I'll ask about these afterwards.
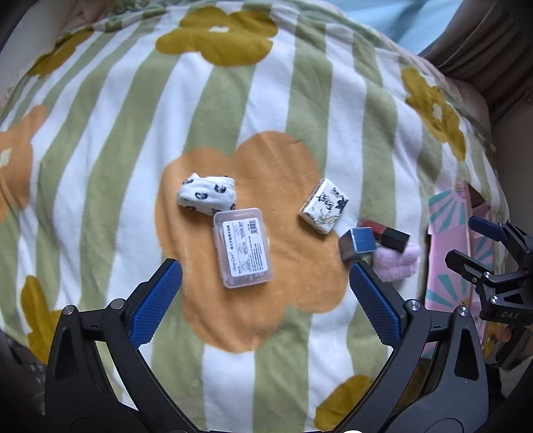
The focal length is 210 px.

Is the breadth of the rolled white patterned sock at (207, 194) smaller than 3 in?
yes
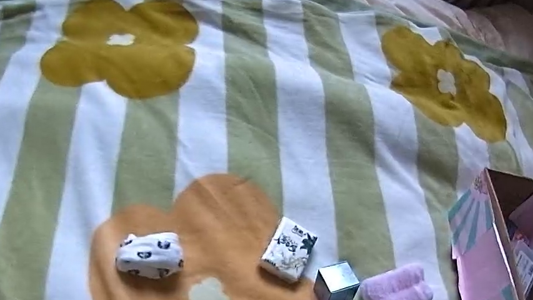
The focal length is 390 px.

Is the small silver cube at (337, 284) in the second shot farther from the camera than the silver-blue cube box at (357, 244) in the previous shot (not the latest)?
yes
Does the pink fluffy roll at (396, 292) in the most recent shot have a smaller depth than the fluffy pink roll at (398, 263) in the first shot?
no
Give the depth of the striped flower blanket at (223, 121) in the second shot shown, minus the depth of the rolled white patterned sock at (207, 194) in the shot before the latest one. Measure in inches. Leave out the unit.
11.2
